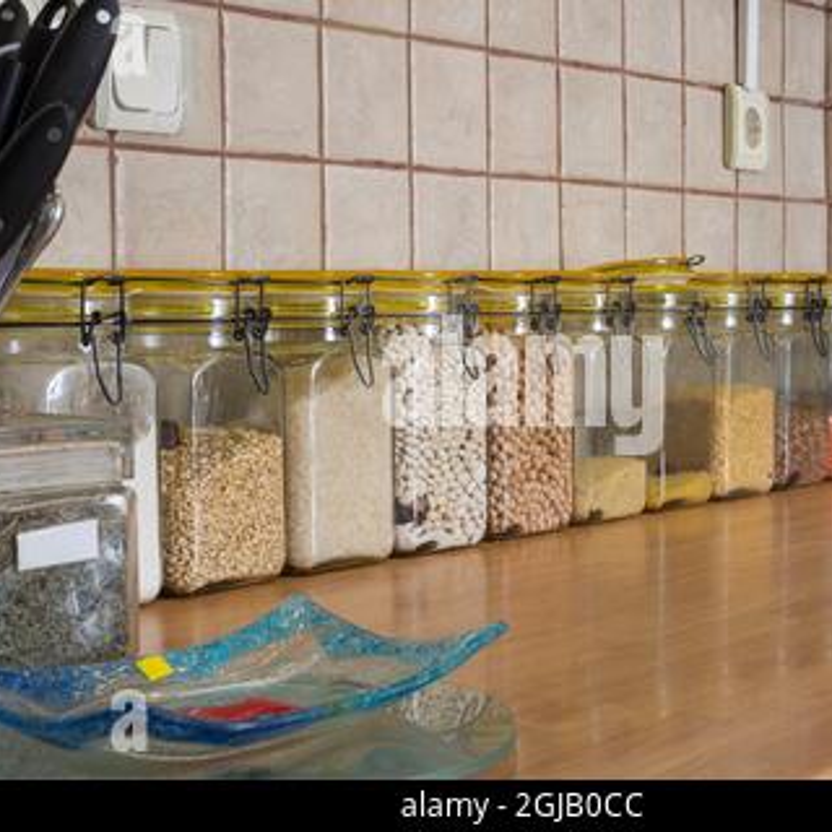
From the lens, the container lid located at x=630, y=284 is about 1.93 meters away.
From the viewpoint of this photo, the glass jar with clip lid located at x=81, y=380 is 1.58 meters away.
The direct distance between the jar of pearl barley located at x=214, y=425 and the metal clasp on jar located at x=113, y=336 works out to 0.10 meters.
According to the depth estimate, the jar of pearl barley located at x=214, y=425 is 1.65 meters from the camera.
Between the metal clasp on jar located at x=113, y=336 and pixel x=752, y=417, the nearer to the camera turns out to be the metal clasp on jar located at x=113, y=336.
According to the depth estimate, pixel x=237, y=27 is 1.78 meters from the camera.
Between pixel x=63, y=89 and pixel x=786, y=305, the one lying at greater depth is pixel x=786, y=305.
